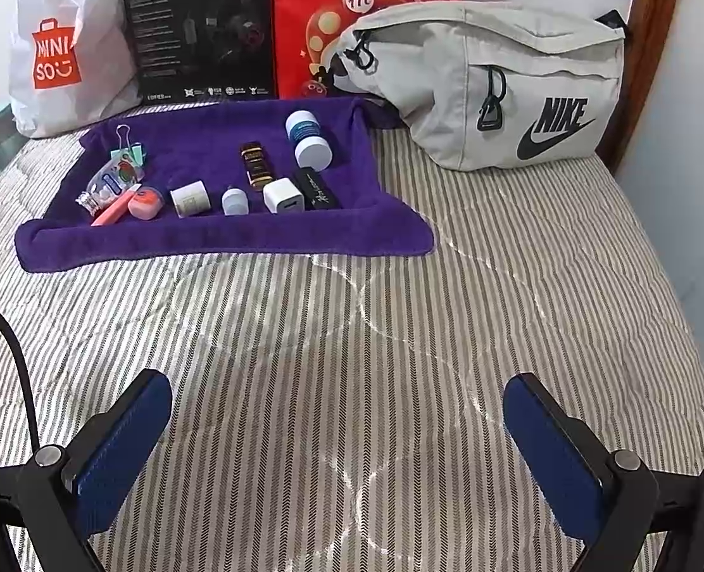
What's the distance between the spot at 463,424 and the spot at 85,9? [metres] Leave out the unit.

0.613

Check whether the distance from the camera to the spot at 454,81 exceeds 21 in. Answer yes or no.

no

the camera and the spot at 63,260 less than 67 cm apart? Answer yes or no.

yes

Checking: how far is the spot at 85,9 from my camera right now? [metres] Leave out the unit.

0.315

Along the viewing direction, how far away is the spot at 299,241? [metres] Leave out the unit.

0.317

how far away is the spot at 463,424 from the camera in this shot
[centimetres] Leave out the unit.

24.4

